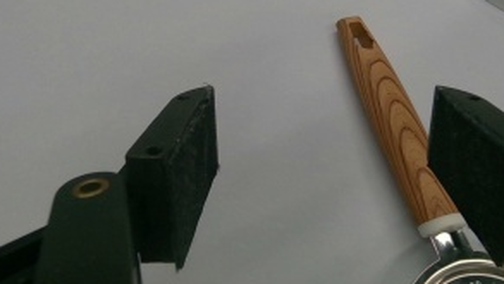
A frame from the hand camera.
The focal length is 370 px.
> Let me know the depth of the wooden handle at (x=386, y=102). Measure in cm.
I'd say 17cm.
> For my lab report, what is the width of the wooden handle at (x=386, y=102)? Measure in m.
Maybe 0.02m.
